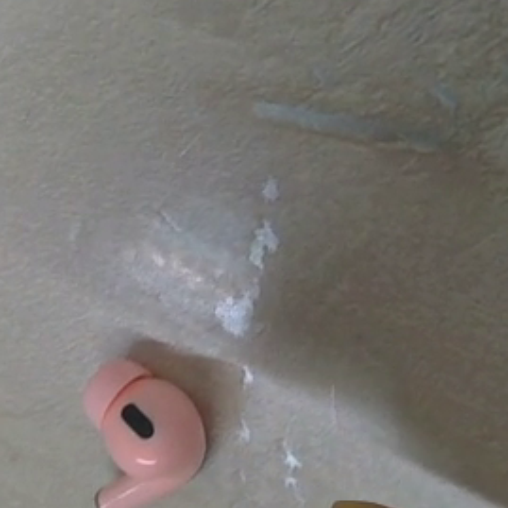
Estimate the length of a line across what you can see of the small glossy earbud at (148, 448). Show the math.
True size ≈ 2.3 cm
Opposite edges: (138, 364), (155, 499)
Apparent size = √((155 - 138)² + (499 - 364)²) = 136 px
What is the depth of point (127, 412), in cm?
11.5
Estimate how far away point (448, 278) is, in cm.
9.4
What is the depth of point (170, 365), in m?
0.12
